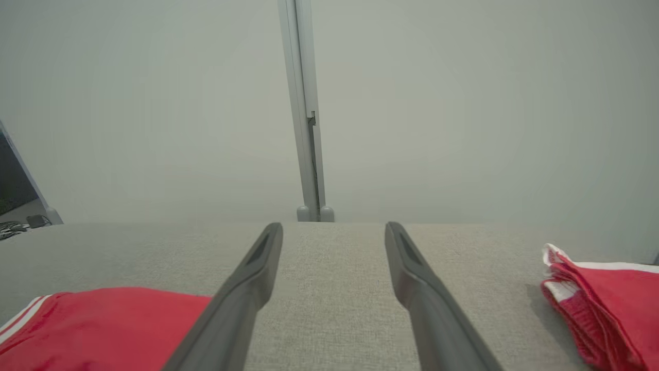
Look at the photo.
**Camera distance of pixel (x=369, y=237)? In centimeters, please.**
36 cm

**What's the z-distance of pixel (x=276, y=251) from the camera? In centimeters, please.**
9 cm

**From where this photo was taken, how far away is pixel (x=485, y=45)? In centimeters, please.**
52 cm

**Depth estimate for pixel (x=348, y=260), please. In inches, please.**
12 in

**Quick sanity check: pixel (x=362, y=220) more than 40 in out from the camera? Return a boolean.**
false

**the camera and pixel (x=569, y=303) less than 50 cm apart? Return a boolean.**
true

